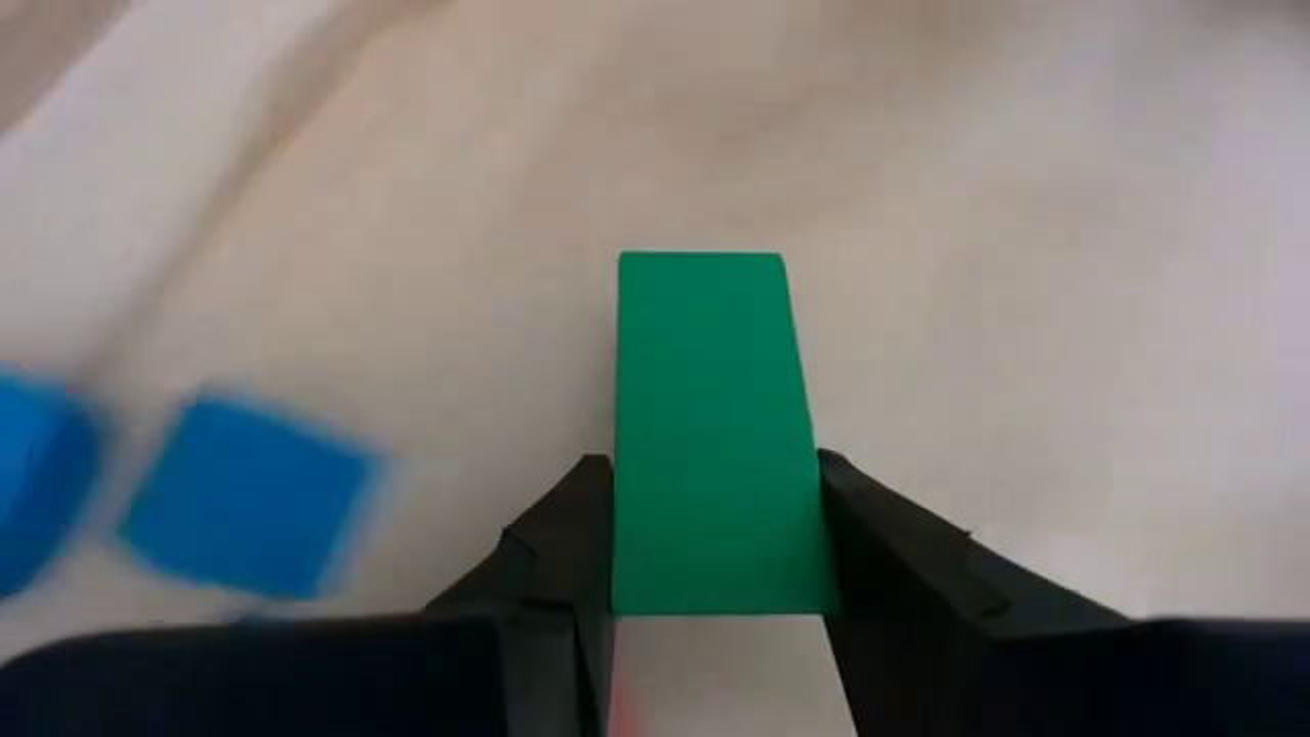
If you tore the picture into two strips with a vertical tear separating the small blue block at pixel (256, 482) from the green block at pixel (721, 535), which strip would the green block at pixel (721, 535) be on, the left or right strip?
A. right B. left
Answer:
A
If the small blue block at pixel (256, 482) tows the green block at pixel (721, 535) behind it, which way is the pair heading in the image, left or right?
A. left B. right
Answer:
A
